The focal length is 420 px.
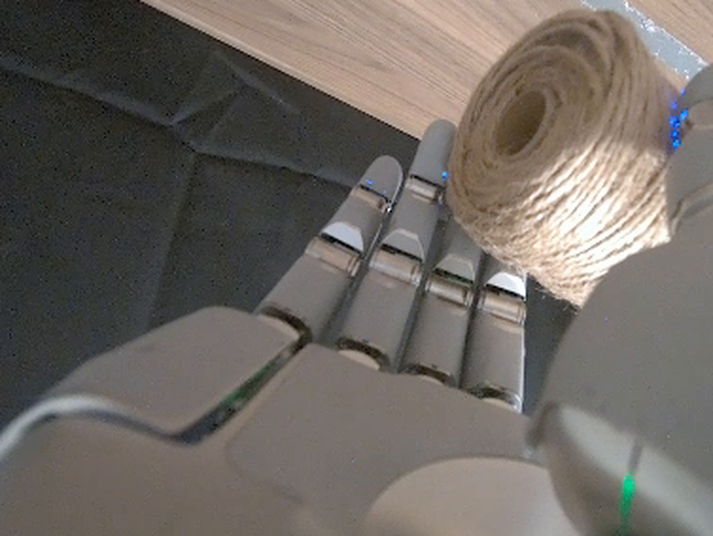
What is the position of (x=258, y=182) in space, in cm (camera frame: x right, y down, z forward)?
(-9.4, -8.0, 46.5)

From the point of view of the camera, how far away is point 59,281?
438mm

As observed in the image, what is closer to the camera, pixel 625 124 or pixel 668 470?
pixel 668 470

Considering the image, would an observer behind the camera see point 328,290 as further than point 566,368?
Yes

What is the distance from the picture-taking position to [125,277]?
1.455ft

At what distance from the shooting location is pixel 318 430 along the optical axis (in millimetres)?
66

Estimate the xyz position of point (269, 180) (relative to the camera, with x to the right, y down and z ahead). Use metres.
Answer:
(-0.083, -0.082, 0.467)

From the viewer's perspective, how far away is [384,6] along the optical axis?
332 millimetres

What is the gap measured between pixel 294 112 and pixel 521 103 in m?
0.399

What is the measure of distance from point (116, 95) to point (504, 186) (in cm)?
45.3

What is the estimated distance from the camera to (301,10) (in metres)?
0.374

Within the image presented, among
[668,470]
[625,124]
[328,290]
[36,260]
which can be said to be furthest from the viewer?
[36,260]

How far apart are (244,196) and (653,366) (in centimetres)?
44.8

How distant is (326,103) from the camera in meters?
0.480

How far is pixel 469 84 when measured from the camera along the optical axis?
37.4cm

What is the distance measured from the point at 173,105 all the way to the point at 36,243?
16.1 cm

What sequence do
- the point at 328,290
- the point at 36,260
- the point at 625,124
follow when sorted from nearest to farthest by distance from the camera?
the point at 625,124 → the point at 328,290 → the point at 36,260

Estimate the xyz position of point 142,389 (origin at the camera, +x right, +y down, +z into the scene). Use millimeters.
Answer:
(-29, 16, 69)

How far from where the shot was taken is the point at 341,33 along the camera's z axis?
14.99 inches

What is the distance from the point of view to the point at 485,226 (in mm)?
111

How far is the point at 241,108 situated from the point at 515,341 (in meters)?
0.423

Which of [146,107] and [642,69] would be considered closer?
[642,69]

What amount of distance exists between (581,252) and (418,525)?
0.076 meters
